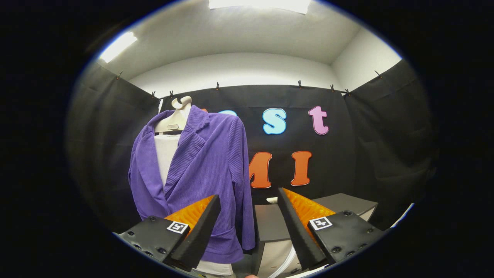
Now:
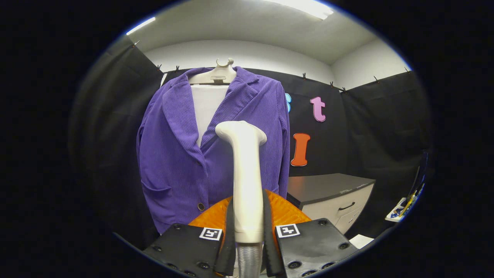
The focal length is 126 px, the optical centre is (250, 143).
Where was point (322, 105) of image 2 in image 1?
[323, 114]
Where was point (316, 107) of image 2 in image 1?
[316, 118]
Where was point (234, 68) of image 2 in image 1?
[191, 107]
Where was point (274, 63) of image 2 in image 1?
[270, 74]
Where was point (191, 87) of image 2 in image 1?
[155, 138]
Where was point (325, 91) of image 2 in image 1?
[325, 97]
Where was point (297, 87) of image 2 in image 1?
[292, 99]
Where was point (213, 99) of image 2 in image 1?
[171, 151]
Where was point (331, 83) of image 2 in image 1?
[331, 87]
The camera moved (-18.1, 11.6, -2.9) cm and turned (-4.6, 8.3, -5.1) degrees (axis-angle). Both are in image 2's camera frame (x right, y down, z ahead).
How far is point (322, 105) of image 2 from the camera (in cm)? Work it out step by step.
Same point in image 1: (323, 114)
Lens distortion: too large to triangulate
Depth by eye ≈ 102.7 cm
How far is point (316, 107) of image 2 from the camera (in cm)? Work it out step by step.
Same point in image 1: (316, 118)
Lens distortion: too large to triangulate
Depth by eye ≈ 101.9 cm
